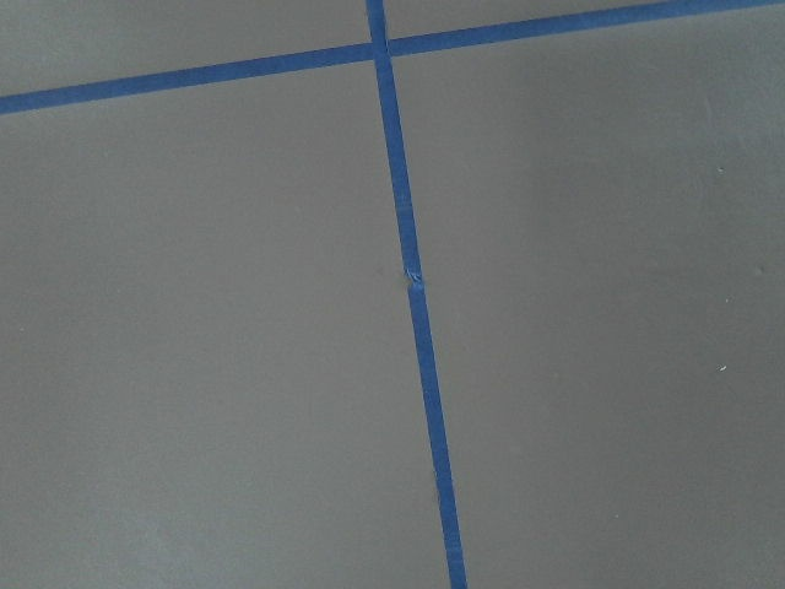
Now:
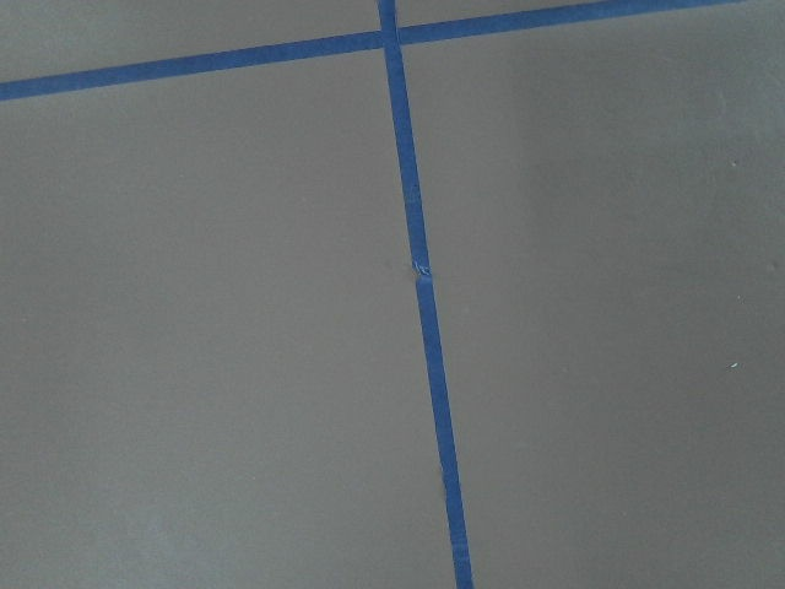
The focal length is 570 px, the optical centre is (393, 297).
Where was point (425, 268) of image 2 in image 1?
[416, 275]
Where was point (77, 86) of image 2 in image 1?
[74, 99]
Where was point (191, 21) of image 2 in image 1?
[186, 35]
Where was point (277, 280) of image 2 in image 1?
[272, 288]
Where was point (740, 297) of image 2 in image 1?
[728, 301]
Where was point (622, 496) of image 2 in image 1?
[614, 499]
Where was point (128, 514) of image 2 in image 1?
[126, 520]
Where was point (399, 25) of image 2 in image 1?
[389, 37]
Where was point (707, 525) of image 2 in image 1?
[698, 527]
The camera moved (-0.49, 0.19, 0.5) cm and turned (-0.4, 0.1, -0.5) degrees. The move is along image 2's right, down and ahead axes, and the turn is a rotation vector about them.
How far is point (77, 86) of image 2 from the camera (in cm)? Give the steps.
Match in image 1: (74, 99)
Lens distortion: small
Corrected for the turn = (74, 99) rotated by (0.4, -0.1, 0.5) degrees = (74, 92)
Parallax in y = 92 - 86 = 6 px, too small to triangulate
Estimated depth ≈ 32.2 cm
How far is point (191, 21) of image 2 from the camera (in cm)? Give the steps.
Match in image 1: (186, 35)
Lens distortion: small
Corrected for the turn = (186, 35) rotated by (0.4, -0.1, 0.5) degrees = (187, 28)
Parallax in y = 28 - 21 = 7 px, too small to triangulate
Estimated depth ≈ 32.2 cm
